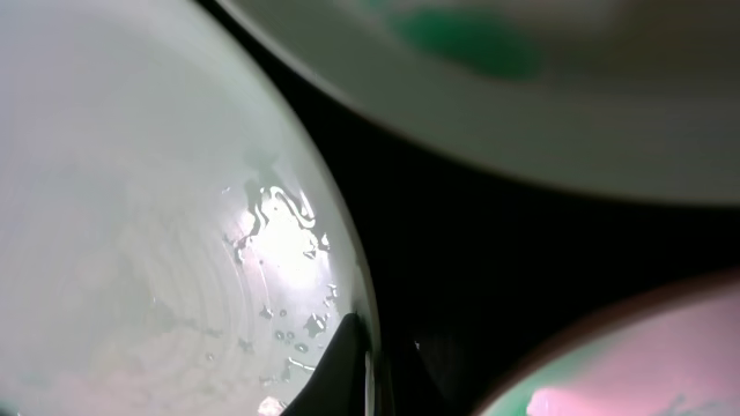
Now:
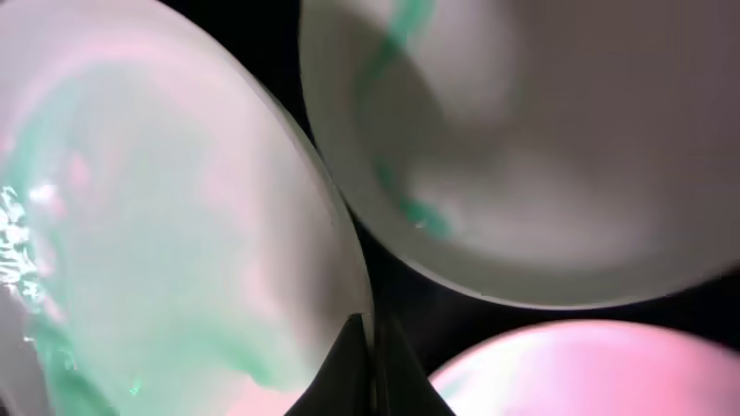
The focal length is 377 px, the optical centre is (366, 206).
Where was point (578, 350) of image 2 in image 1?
out of view
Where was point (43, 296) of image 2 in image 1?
out of view
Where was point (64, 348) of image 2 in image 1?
out of view
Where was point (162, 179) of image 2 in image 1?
out of view
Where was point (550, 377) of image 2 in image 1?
out of view
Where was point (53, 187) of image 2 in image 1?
out of view
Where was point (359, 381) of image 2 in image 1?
on the gripper
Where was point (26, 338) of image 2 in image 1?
out of view
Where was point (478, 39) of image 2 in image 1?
out of view
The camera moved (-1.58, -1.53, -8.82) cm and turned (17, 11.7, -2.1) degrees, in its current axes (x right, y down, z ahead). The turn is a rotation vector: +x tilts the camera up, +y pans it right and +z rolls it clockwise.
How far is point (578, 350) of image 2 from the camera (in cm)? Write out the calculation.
Same point in image 1: out of view, so can't triangulate
Estimated depth ≈ 15.1 cm
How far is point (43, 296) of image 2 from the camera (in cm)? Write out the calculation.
Same point in image 1: out of view, so can't triangulate
Estimated depth ≈ 12.2 cm
